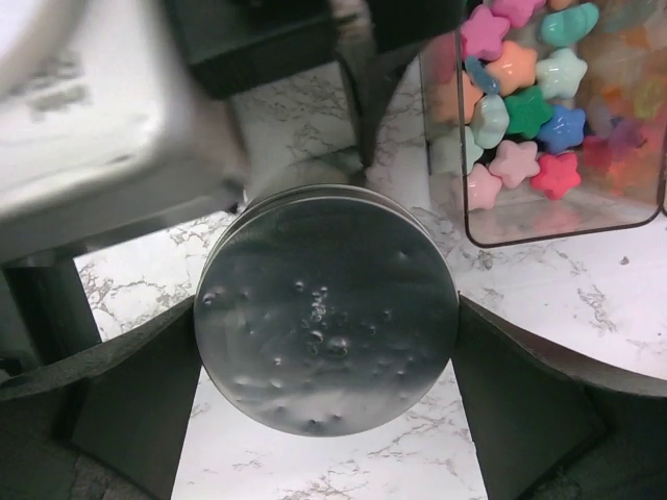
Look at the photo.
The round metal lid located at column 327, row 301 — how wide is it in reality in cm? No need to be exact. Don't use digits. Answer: Eight centimetres
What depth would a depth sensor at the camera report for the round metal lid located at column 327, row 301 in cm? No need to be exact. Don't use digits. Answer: Thirteen centimetres
